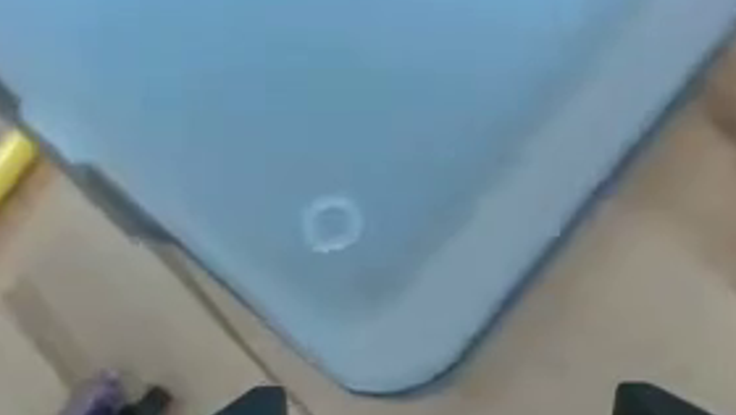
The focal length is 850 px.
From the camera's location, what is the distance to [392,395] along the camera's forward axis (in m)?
0.20

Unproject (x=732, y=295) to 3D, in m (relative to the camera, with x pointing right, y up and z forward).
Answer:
(0.078, -0.019, 0.180)

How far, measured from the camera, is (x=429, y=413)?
0.19m

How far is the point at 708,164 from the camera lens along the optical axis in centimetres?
18.9

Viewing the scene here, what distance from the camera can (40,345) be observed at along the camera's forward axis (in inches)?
9.32

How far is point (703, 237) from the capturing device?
18.5 cm

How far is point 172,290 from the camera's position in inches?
8.96

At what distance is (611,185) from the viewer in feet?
0.64

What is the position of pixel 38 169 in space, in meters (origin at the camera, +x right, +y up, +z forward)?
(-0.097, 0.011, 0.256)

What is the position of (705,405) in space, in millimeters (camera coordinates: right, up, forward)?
(71, -42, 175)

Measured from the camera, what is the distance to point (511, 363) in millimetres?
191

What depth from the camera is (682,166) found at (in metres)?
0.19

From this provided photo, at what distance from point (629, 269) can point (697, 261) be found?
0.57 inches
